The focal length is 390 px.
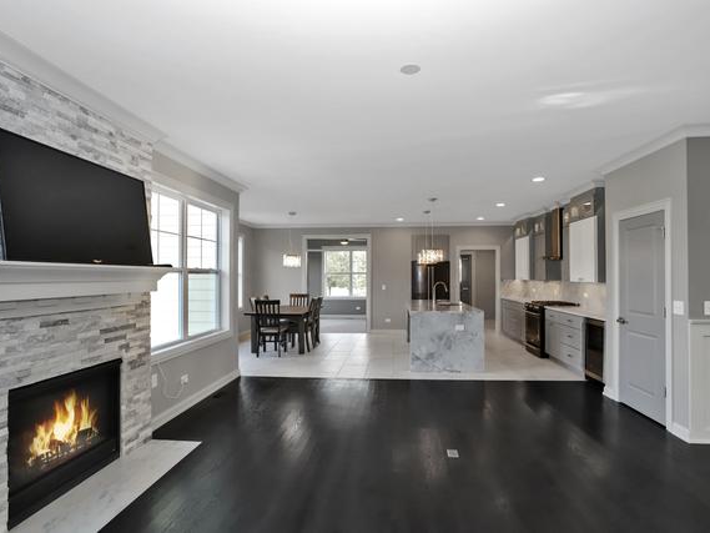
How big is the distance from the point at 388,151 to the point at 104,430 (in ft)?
11.3

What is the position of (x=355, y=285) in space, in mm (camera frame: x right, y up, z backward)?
(0, -591, -12501)

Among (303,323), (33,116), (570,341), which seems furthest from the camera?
(303,323)

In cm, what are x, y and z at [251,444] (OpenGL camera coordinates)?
(-87, -149, -328)

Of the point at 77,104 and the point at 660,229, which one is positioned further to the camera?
the point at 660,229

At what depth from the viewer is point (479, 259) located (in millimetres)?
11934

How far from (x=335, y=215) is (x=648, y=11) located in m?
6.56

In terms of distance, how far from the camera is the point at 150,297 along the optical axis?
3379mm

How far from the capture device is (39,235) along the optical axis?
2201 mm

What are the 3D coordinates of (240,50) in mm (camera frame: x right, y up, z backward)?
(-640, 1205, -2178)

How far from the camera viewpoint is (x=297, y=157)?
423 centimetres

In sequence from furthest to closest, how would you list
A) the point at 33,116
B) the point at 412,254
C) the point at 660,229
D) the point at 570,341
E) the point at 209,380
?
1. the point at 412,254
2. the point at 570,341
3. the point at 209,380
4. the point at 660,229
5. the point at 33,116

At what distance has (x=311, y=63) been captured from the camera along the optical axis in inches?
90.8

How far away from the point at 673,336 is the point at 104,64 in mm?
4919

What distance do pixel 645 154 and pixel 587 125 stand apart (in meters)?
1.11

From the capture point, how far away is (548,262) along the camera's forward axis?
704 centimetres

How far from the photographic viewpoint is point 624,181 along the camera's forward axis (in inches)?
169

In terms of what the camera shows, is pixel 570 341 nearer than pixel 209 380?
No

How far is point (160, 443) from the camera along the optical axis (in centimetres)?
327

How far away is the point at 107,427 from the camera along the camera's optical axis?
9.61 ft

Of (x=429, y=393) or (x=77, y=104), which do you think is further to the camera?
(x=429, y=393)

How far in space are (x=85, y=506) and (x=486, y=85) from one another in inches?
144

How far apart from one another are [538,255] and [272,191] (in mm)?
5134
